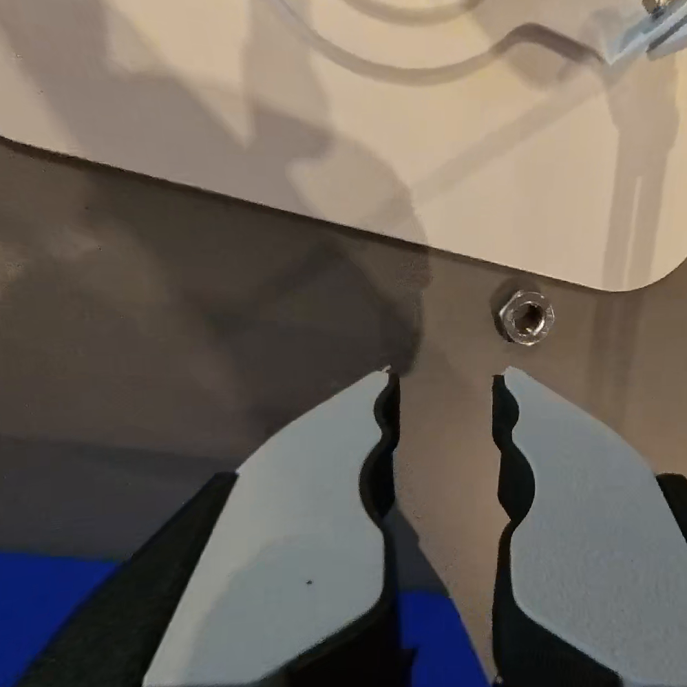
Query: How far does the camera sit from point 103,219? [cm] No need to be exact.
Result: Around 18 centimetres
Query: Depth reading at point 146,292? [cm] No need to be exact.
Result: Around 19 centimetres
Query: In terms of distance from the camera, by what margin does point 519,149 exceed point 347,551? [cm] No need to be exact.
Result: Around 9 centimetres
